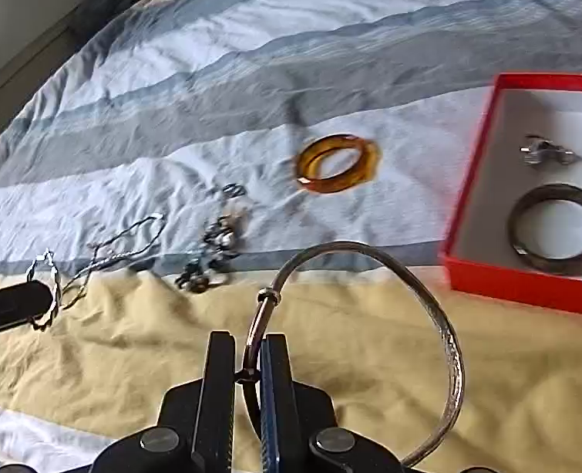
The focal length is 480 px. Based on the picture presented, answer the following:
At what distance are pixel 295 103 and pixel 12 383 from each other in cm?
44.3

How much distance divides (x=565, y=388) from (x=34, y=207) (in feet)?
2.330

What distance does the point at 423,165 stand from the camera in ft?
1.298

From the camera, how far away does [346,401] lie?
0.279 metres

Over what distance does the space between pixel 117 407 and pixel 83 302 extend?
0.155 metres

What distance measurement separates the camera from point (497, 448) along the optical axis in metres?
0.225

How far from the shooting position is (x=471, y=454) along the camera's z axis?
22.7cm

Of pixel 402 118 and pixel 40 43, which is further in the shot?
pixel 40 43

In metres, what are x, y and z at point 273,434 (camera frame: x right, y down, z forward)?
(-0.003, 0.036, 0.081)

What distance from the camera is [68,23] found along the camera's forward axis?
6.235 feet

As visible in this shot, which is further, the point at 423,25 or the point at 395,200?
the point at 423,25

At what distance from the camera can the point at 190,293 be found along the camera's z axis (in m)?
0.393

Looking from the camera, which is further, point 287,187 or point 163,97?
point 163,97

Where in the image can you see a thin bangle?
[389, 355]

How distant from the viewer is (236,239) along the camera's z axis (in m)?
0.424

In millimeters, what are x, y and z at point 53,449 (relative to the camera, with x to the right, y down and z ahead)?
(-187, 174, 322)

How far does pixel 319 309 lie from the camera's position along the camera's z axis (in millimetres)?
330

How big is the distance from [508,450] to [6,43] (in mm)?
2110
